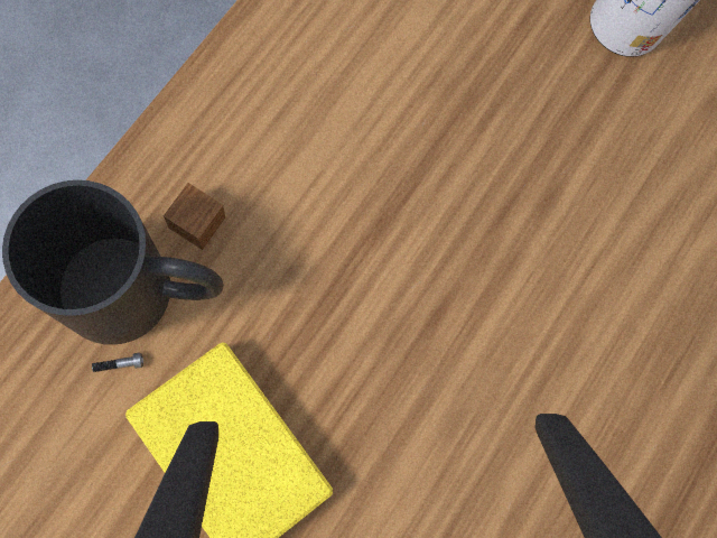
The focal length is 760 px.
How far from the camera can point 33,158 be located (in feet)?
4.411

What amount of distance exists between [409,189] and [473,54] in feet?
0.366

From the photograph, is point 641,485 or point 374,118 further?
point 374,118

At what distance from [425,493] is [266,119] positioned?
0.852 ft

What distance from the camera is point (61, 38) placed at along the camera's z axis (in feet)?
4.609

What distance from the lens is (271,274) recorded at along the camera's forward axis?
1.584ft

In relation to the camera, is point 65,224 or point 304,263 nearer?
point 65,224

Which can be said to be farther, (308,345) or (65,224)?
(308,345)

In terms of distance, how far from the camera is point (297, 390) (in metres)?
0.467

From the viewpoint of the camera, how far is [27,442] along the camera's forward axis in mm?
442

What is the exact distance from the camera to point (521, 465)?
472 millimetres

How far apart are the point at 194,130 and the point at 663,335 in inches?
13.11

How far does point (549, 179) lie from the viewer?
52.0 cm

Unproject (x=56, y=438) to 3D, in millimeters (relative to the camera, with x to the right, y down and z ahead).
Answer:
(-179, 101, 444)

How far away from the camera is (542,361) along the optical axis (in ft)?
1.606

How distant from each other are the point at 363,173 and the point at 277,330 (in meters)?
0.119

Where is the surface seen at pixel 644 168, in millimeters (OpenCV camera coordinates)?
(194, -68, 530)
